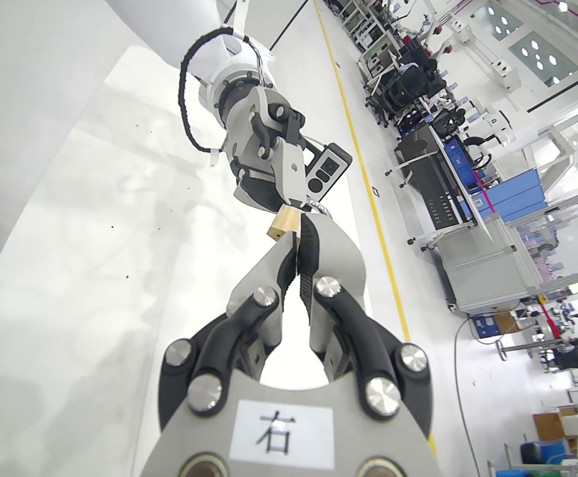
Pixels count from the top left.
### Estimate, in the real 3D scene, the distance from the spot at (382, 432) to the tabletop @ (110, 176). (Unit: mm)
387 mm

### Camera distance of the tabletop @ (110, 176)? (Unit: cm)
30.6 cm

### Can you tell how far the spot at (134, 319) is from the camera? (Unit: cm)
26.2 cm

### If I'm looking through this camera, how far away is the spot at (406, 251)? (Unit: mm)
2376 mm

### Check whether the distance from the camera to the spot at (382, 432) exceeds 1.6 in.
Yes

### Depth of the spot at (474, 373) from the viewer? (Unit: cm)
222.4 cm

